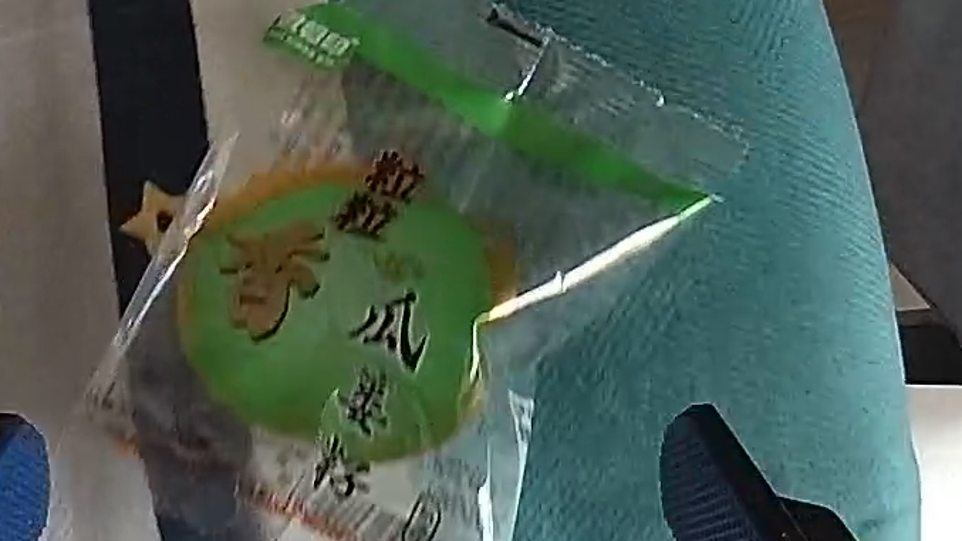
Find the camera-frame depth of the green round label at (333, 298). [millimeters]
123 mm.
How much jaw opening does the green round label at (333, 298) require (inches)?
1.9 in.
